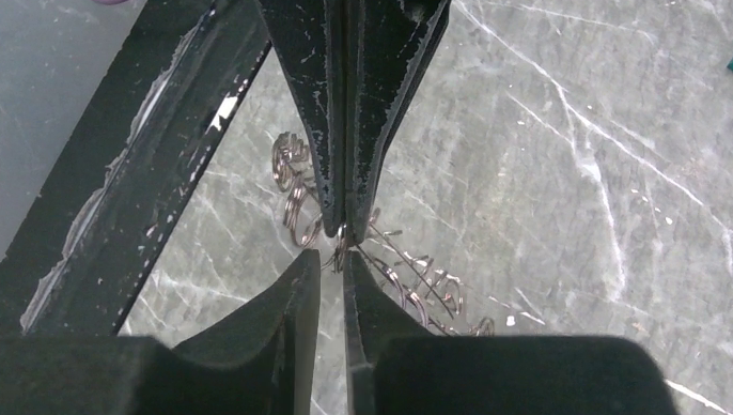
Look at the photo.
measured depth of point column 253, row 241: 0.351m
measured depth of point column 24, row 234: 0.365m
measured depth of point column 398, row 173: 0.349m
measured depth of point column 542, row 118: 0.345m
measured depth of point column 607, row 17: 0.353m
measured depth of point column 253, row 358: 0.065m
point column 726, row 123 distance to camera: 0.333m
